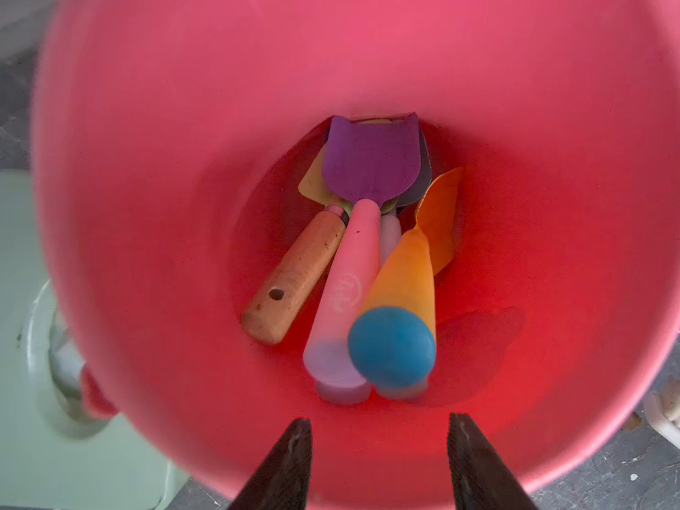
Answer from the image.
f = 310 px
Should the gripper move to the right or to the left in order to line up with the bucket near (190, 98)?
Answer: left
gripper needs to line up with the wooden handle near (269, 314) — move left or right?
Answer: left
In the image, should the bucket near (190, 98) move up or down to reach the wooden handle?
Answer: down
